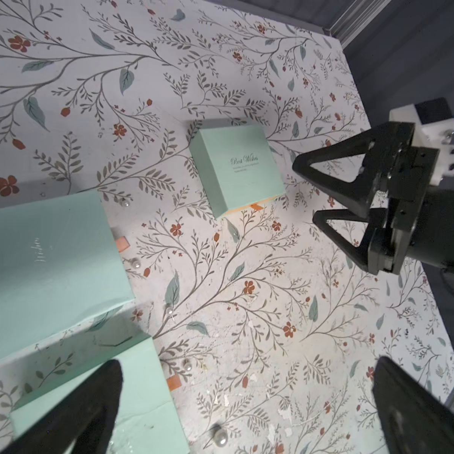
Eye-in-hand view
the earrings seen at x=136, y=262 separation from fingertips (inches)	7.2
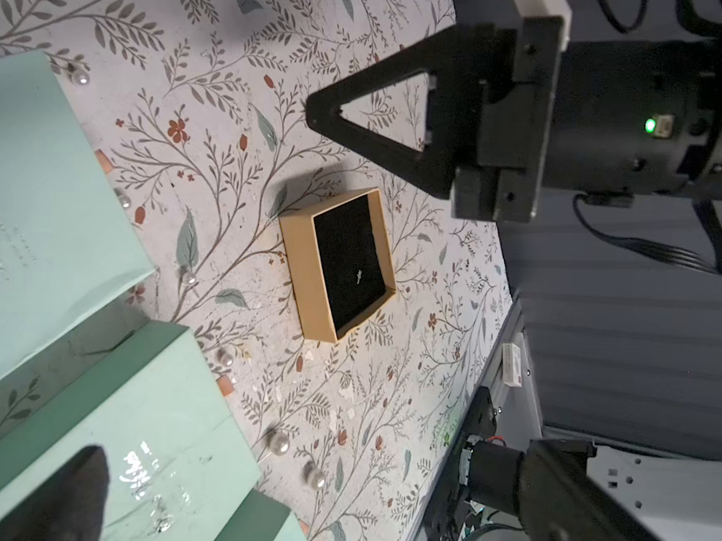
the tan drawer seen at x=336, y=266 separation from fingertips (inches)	8.6
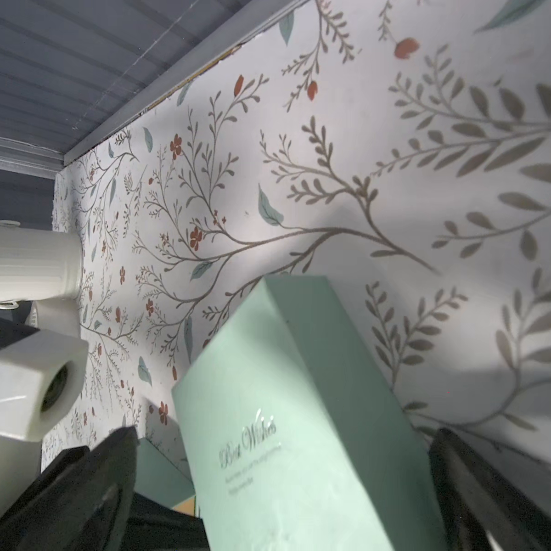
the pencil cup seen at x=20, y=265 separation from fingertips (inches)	17.0
